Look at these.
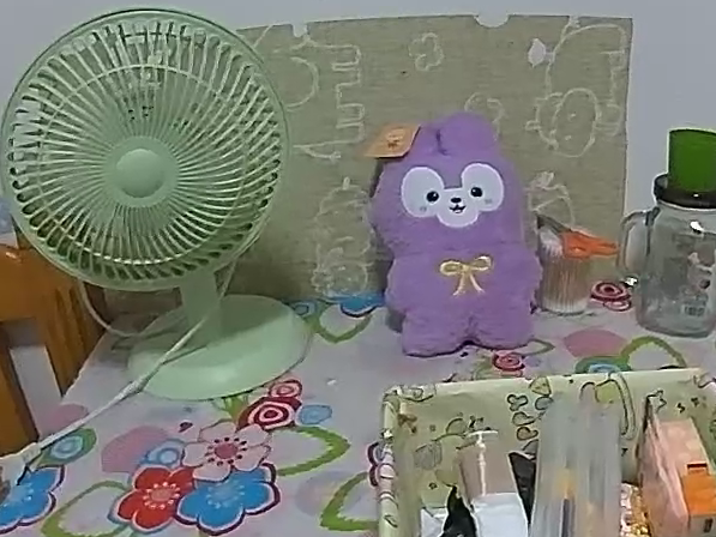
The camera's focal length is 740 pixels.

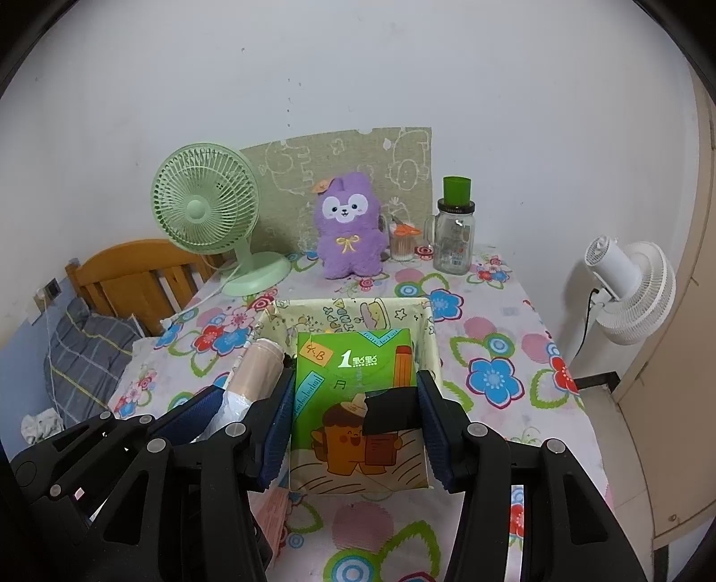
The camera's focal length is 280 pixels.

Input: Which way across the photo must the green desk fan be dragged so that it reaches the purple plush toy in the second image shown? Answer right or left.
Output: Right.
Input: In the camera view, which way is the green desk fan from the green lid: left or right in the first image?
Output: Left.
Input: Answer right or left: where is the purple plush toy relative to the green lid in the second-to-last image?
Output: Left.
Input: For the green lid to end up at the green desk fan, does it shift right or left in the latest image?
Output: Left.
